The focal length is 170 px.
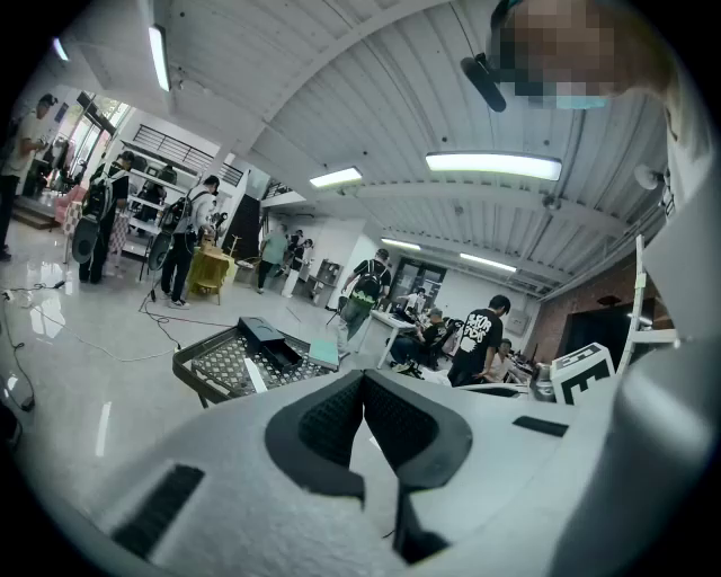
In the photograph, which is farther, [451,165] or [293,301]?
[293,301]

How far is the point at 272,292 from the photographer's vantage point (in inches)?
161.18

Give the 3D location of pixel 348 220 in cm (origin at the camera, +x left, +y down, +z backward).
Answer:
(38.1, -214.0, -509.1)

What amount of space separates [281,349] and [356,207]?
169.62 inches

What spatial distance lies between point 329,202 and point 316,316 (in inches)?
126.83

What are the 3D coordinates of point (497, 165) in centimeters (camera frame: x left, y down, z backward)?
(-121.0, -110.0, -106.9)

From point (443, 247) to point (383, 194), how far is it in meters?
2.150

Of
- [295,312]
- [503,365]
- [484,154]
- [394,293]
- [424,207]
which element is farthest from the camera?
[394,293]

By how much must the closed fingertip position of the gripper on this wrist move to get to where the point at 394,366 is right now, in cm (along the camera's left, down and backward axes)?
(-57.2, 128.2, -262.8)

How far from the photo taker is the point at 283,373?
68.0 cm

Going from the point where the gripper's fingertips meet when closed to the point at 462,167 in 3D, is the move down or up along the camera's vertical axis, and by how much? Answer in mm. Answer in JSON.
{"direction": "up", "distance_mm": 1248}

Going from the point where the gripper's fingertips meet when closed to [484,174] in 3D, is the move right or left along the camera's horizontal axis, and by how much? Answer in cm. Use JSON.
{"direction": "right", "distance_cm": 151.8}

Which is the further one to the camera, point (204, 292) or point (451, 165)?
point (204, 292)

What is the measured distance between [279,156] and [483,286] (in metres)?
6.267

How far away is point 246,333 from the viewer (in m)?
0.776

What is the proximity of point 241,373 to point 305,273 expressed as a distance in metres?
5.079

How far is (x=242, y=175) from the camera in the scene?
21.568ft

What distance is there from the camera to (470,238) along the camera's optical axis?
331.9cm

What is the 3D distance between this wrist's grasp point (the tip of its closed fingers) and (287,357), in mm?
846

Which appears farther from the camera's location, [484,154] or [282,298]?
[282,298]

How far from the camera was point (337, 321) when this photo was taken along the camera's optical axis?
4071 mm

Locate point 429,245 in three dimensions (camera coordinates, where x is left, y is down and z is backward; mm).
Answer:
(-1816, -1156, -4246)

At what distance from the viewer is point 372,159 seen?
7.415 ft

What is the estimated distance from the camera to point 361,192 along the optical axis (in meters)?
3.179

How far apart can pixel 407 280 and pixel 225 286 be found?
5012 mm

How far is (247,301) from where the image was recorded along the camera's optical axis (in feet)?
9.393

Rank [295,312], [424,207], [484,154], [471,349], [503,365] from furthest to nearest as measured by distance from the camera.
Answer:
[295,312] > [424,207] > [503,365] > [471,349] > [484,154]
